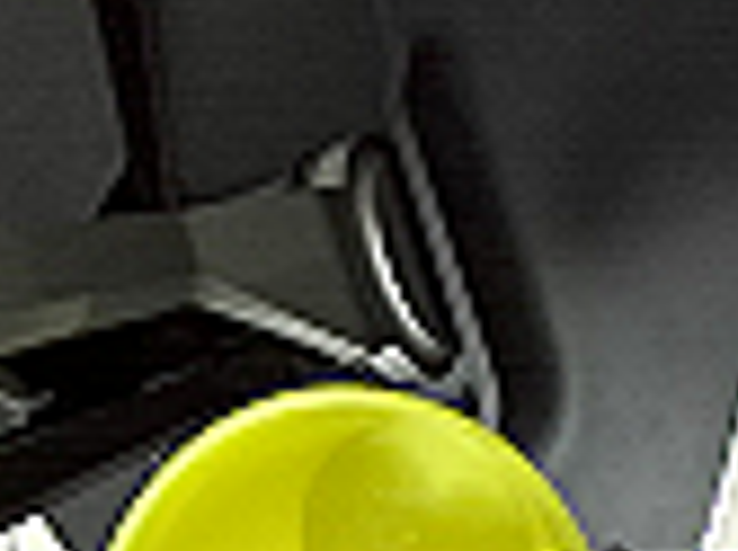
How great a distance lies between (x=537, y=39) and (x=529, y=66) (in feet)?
0.048

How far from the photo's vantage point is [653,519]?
0.382 m

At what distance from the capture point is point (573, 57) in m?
0.398

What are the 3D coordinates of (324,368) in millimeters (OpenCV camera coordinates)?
(-20, 44, 384)

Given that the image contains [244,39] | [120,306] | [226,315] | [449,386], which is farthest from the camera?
[244,39]

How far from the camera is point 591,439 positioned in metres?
0.392

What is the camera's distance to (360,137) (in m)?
0.380

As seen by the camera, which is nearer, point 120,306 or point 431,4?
point 120,306

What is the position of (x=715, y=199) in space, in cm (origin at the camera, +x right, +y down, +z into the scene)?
(16.5, -3.6, 36.5)

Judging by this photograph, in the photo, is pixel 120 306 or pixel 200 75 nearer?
pixel 120 306

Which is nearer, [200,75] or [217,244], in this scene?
[217,244]

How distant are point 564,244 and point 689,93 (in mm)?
96

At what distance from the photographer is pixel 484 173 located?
412mm

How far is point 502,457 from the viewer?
0.524 ft

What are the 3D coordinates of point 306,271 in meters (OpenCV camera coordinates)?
(-0.024, -0.002, 0.329)

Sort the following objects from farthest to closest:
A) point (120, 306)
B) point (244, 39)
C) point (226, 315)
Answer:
point (244, 39) → point (226, 315) → point (120, 306)

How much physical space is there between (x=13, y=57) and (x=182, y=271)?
0.382 meters

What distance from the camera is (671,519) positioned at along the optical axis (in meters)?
0.379

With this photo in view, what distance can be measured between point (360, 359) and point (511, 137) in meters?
0.143

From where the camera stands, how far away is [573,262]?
39.2cm

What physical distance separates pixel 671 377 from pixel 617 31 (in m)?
0.175

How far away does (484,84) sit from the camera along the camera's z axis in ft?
1.363

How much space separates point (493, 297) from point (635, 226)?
8.0 centimetres
